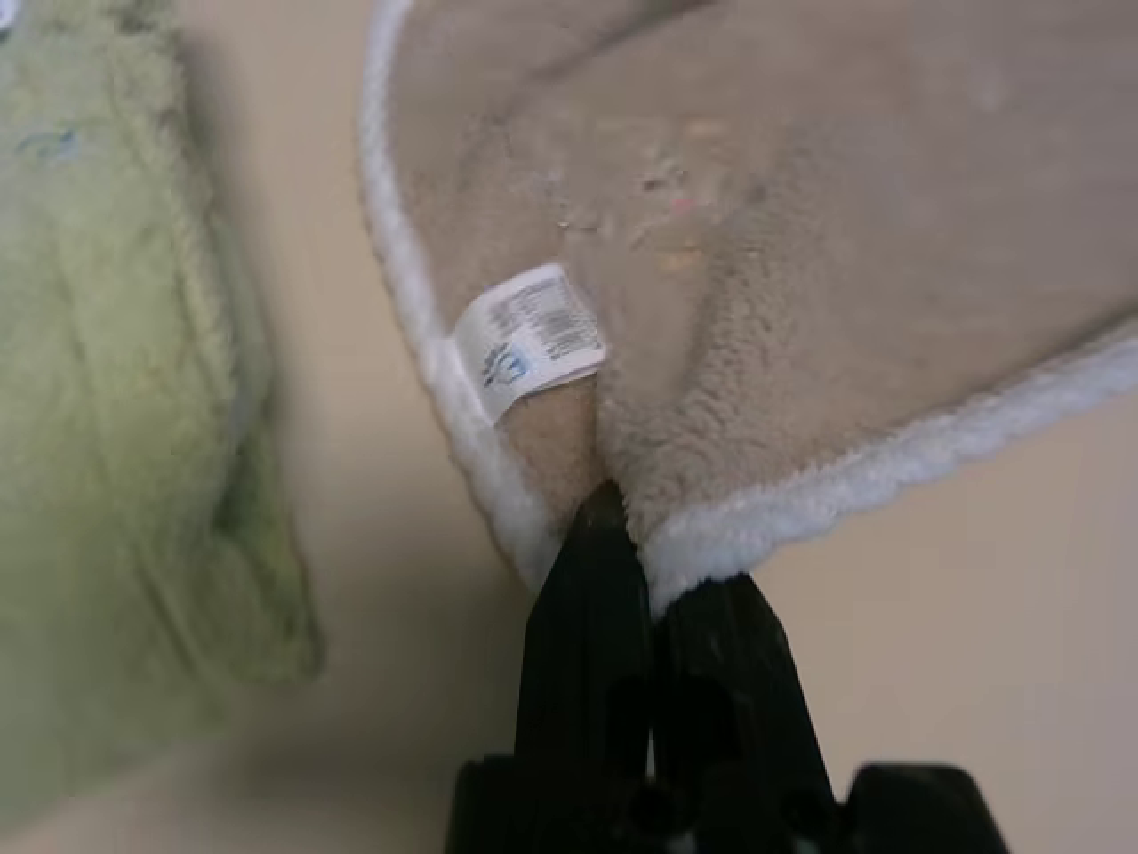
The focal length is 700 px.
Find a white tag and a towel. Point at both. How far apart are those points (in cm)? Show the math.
White tag: at (527, 338), depth ~ 12.5 cm
Towel: at (93, 609), depth ~ 8.9 cm
Gap in the image plane ~ 6.7 cm
Depth gap = 12.5 - 8.9 = 3.6 cm
Total distance = sqrt(gap in the image plane**2 + depth gap**2) = sqrt(6.7**2 + 3.6**2) = 7.6 cm
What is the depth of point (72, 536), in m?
0.088
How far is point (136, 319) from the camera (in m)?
0.095
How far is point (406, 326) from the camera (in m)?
0.135
